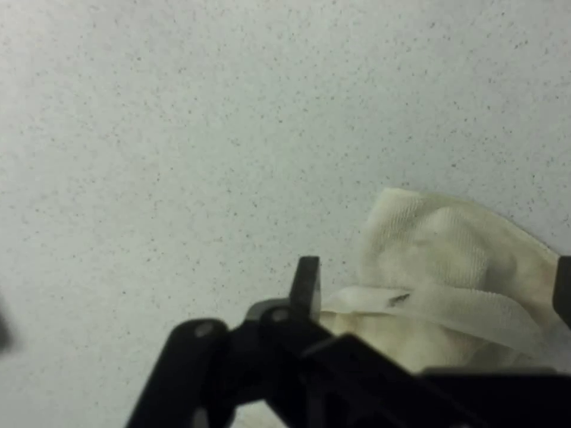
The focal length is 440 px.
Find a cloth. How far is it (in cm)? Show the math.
Pixel: (445, 305)
Edge pixels: (359, 244), (541, 340)
Size in the image = √((541 - 359)² + (340 - 244)²) = 206 px
Real size ≈ 13.5 cm
Distance = focal length · real size / size in the image = 440 · 13.5 / 206 = 28.8 cm
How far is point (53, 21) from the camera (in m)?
0.316
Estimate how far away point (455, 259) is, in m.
0.302
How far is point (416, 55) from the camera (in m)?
0.284
